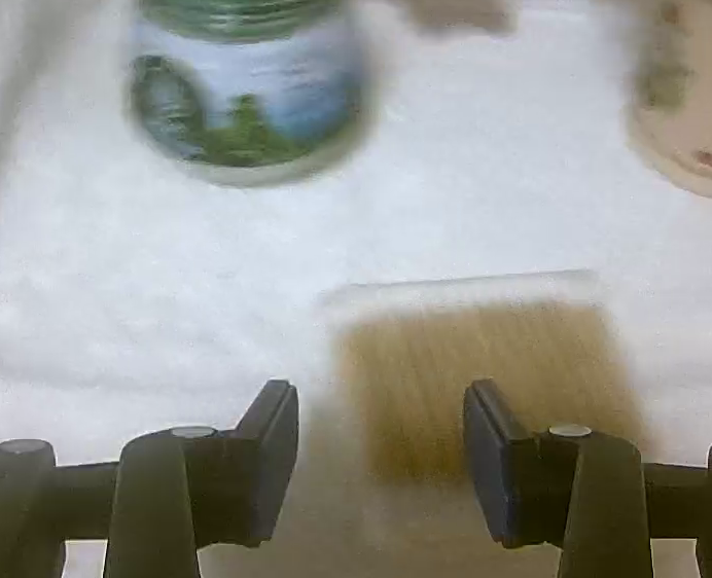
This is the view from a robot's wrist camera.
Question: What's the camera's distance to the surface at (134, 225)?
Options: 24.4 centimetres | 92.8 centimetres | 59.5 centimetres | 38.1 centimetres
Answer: 24.4 centimetres

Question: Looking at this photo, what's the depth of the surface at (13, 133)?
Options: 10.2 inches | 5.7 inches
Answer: 10.2 inches

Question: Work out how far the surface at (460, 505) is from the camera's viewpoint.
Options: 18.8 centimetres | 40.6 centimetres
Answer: 18.8 centimetres

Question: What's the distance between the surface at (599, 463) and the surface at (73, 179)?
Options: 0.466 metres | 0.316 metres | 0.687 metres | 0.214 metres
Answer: 0.214 metres

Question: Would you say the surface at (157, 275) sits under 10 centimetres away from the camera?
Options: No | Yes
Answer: No

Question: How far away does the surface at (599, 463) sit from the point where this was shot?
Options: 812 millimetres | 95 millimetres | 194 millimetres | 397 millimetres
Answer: 95 millimetres

